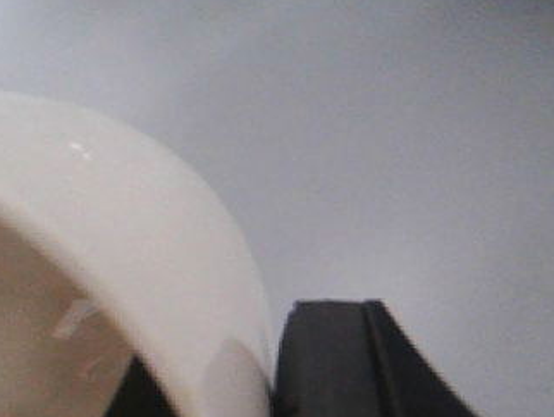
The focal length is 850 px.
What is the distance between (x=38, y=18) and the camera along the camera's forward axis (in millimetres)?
1875

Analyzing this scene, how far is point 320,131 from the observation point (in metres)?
1.58

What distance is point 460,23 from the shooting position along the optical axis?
1.80 meters

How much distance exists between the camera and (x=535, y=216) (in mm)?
1418

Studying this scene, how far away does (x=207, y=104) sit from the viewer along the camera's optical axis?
5.398 feet

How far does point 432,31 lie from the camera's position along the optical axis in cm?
177.9

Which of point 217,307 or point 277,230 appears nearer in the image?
point 217,307

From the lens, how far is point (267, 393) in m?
0.11

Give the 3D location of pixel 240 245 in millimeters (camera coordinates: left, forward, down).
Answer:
(7, 167, 7)

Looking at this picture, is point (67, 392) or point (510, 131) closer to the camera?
point (67, 392)

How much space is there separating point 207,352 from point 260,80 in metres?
1.61

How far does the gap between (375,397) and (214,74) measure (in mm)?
1642

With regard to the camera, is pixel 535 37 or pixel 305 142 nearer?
pixel 305 142

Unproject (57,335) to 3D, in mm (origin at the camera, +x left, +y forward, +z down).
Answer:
(47, 187, 27)

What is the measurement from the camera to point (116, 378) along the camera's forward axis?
0.18 m

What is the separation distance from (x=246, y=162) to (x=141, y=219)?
1.40 m

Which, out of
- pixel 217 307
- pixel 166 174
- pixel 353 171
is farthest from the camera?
pixel 353 171

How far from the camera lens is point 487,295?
1.31 metres

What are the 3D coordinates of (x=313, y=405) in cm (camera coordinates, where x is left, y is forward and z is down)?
(-0.4, 10.0, 2.2)

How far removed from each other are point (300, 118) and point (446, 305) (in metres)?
0.49

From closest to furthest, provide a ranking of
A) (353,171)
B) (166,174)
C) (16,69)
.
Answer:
(166,174) < (353,171) < (16,69)

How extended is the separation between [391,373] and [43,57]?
178.0 cm

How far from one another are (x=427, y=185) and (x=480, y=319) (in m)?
0.28
